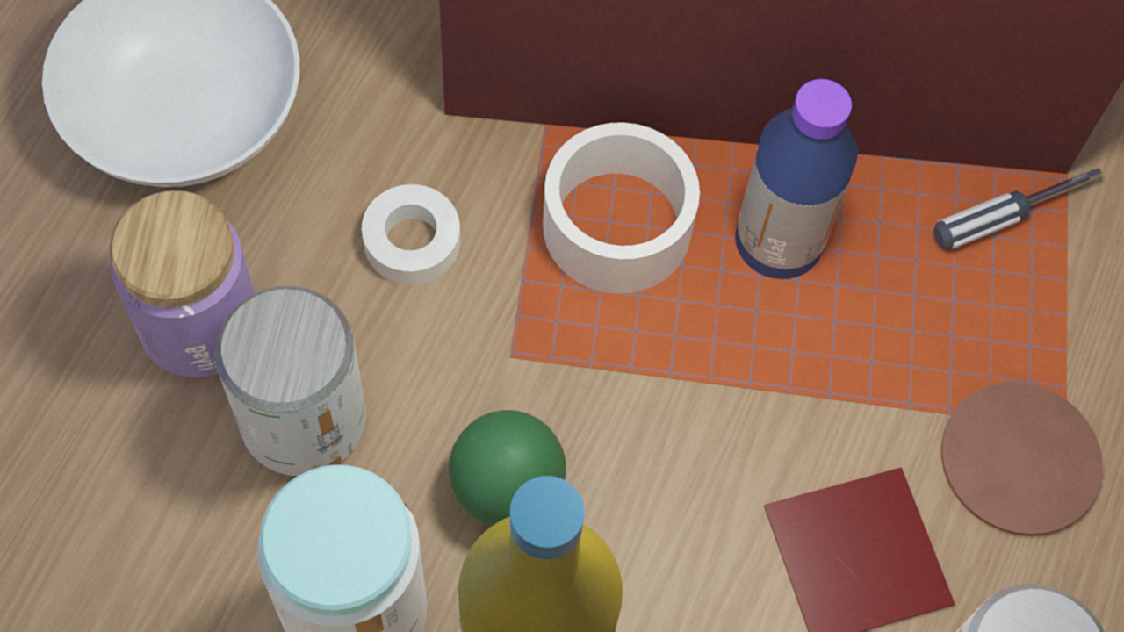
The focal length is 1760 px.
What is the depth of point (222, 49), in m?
1.14
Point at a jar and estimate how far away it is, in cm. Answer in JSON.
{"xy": [178, 277], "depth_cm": 95.3}
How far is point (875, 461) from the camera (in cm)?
104.2
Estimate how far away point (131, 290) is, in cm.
95.4
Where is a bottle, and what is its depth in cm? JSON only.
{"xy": [541, 568], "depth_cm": 72.8}
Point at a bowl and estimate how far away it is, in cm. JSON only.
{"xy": [170, 85], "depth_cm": 112.7}
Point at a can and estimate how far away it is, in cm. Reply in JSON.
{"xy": [291, 379], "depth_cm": 93.2}
